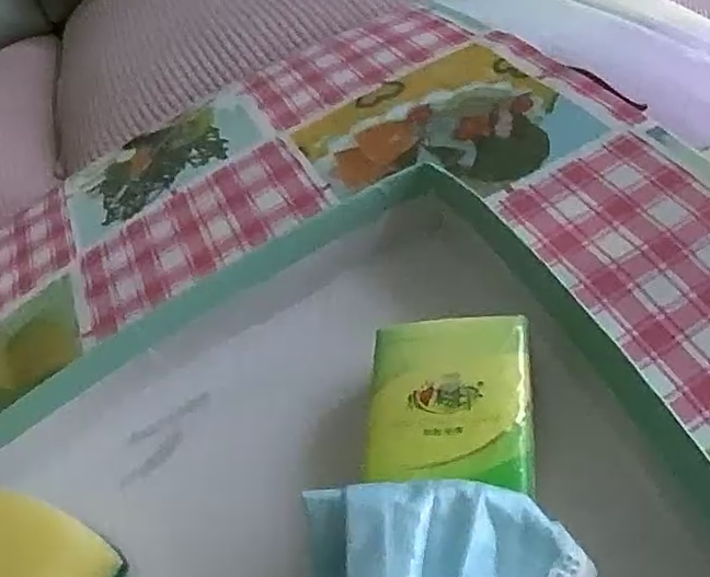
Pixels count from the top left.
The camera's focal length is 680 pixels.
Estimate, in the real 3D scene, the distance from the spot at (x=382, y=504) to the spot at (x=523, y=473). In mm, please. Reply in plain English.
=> The distance from the spot at (x=382, y=504) to the spot at (x=523, y=473) is 40 mm.
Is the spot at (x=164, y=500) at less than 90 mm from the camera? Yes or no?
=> No.
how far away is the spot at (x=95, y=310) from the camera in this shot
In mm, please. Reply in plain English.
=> The depth of the spot at (x=95, y=310) is 305 mm.
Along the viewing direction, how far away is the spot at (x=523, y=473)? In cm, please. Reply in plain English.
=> The spot at (x=523, y=473) has a depth from the camera of 16.2 cm.
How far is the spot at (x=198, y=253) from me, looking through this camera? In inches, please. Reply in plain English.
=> The range from the camera to the spot at (x=198, y=253) is 12.0 in.
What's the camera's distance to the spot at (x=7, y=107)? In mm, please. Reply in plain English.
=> The camera sees the spot at (x=7, y=107) at a depth of 612 mm.
